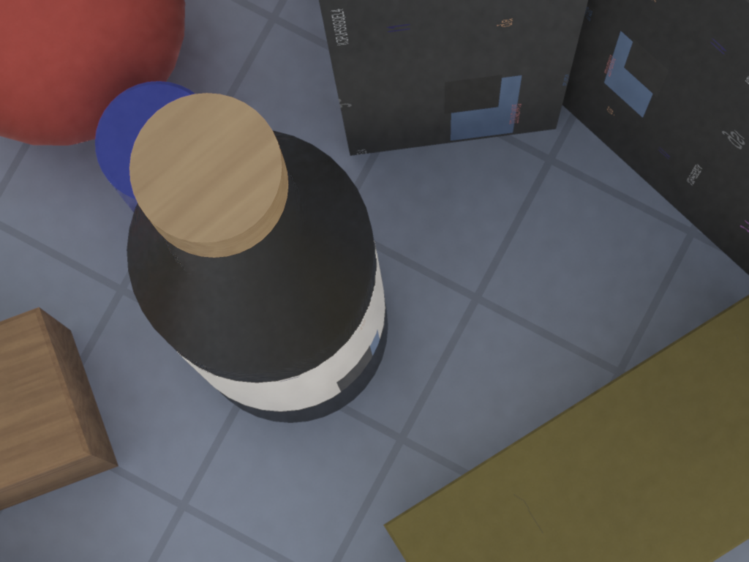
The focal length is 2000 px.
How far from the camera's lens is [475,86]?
0.561m

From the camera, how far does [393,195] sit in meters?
0.625

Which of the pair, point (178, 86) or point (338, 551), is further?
point (338, 551)

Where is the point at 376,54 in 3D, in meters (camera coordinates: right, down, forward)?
(0.000, -0.058, 0.516)

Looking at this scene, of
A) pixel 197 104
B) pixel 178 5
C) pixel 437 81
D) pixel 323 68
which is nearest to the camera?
pixel 197 104

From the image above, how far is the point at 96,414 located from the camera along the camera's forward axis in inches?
23.85

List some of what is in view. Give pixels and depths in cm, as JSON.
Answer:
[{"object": "bottle", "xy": [254, 260], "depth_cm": 42.0}]

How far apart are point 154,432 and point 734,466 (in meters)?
0.177

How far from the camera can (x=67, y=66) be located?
567 mm

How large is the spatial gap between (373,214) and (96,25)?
0.362 ft

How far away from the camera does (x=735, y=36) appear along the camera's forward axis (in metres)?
0.453

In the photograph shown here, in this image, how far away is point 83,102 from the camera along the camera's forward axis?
576 millimetres

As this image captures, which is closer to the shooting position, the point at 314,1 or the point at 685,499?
the point at 685,499

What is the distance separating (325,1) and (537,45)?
8.2 centimetres

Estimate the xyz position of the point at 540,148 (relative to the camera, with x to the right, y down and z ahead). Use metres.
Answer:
(0.052, -0.041, 0.626)

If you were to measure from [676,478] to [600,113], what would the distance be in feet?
0.368

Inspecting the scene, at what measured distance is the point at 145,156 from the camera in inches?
15.44

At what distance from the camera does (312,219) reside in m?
0.448
